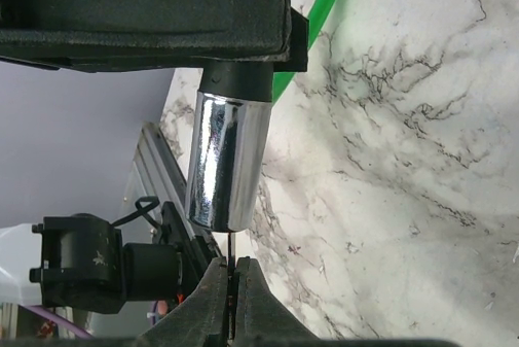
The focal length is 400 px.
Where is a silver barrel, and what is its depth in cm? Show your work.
Pixel: (230, 127)
Opposite edges: (215, 231), (235, 98)
Size in the image = sqrt((235 - 215)^2 + (231 - 98)^2) = 134 px
Physical size: about 3.8 cm
Distance = focal length * physical size / size in the image = 400 * 3.8 / 134 = 11.3 cm
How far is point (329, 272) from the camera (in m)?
0.259
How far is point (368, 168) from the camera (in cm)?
23.9
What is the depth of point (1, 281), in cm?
34.0
